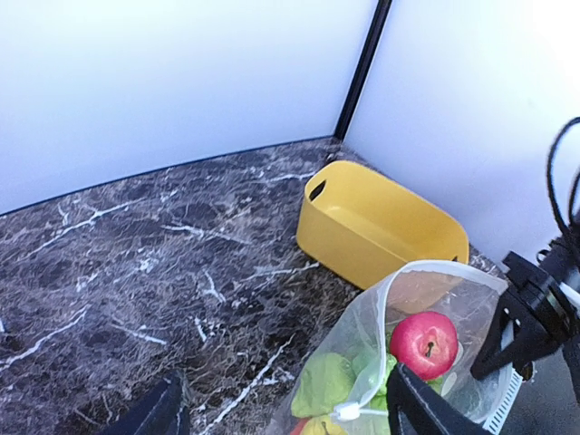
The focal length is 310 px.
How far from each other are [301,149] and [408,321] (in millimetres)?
664

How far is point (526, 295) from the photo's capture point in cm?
17.8

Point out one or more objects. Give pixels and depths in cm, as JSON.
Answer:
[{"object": "wall", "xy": [507, 72], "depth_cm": 57.9}]

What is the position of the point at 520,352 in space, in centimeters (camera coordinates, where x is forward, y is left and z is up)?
(18.2, -19.1, -10.6)

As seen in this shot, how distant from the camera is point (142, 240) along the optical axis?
19.74 inches

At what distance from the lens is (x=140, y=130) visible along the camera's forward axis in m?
0.599

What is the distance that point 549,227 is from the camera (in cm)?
59.4

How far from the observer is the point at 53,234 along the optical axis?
1.490 feet

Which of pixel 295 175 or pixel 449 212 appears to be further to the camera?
pixel 449 212

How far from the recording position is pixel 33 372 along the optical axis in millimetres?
284

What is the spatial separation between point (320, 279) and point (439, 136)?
22.74 inches

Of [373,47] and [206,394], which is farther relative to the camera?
[373,47]

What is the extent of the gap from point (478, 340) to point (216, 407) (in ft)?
1.027

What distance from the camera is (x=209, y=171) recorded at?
0.693 metres

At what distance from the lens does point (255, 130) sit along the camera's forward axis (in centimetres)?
81.4

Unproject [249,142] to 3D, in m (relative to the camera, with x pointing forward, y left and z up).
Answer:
(0.830, 0.089, 0.208)

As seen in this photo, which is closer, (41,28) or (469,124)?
(41,28)

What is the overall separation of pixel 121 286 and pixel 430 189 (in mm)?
840
